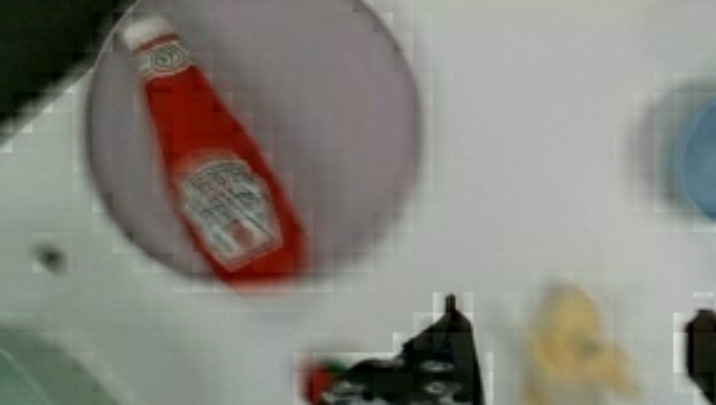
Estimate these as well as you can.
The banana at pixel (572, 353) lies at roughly 601 millimeters from the camera.
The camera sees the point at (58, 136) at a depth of 616 millimeters.
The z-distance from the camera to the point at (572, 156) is 599 millimeters.
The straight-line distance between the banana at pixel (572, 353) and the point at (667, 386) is 81 millimeters.
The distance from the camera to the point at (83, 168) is 618 millimeters.
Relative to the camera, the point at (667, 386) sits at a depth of 596 millimeters.
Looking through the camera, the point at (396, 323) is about 609 millimeters away.
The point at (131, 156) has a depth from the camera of 599 millimeters.
